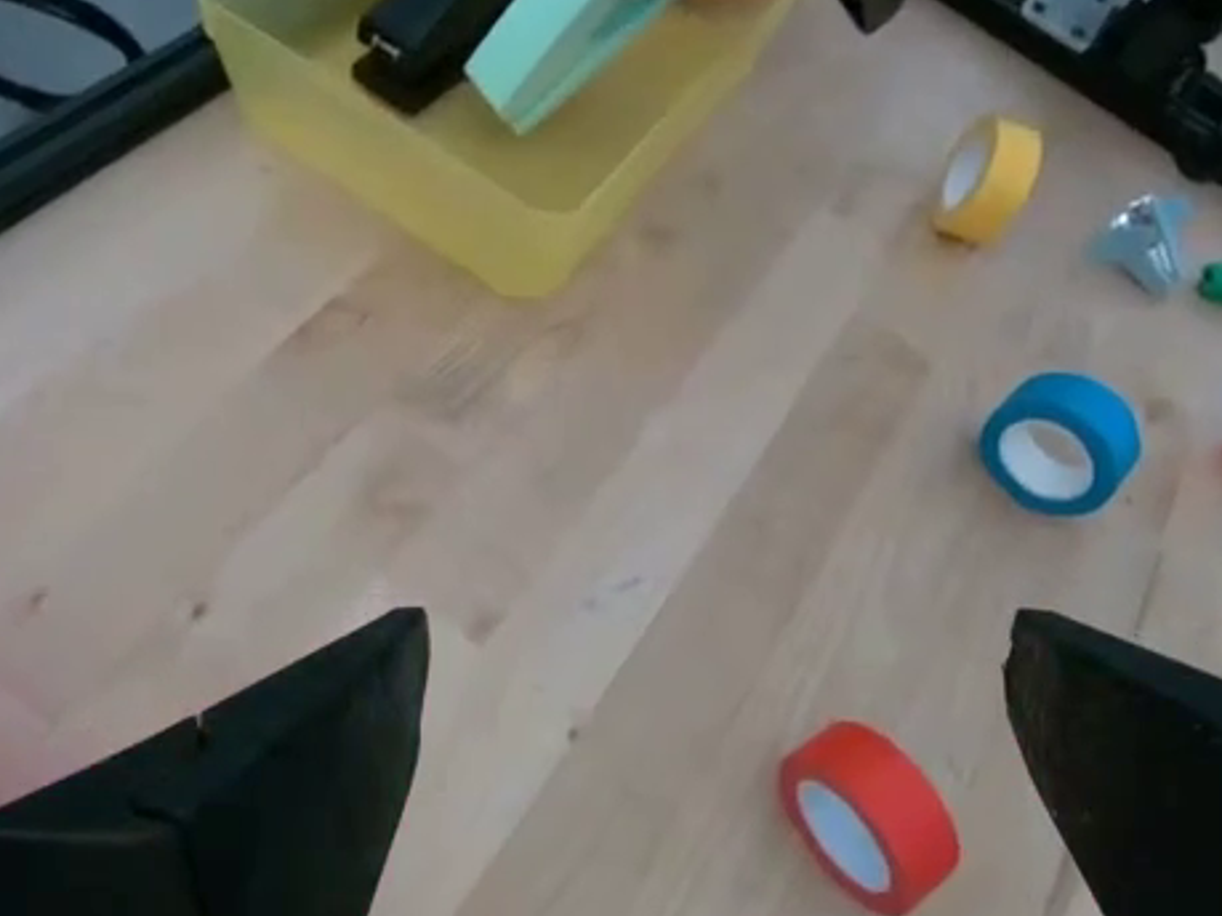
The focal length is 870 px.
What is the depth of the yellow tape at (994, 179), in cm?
42.8
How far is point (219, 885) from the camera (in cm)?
6.3
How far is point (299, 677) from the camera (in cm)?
8.4
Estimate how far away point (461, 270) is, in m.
0.387
